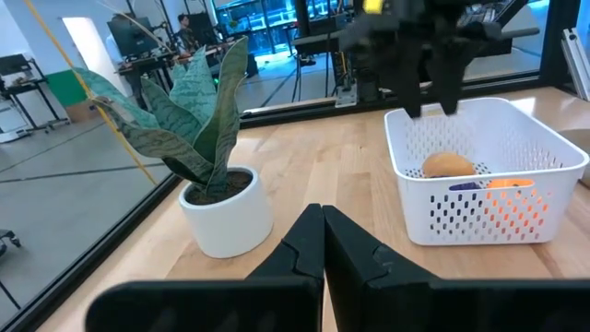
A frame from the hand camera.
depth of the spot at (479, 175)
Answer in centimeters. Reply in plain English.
From the lens, the spot at (479, 175) is about 24.3 centimeters away.

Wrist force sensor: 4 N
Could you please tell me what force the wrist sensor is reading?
4 N

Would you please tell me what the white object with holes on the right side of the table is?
It is a white plastic basket.

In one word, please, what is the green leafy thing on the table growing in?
Pot

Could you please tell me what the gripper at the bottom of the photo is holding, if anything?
The gripper doesn't appear to be holding anything.

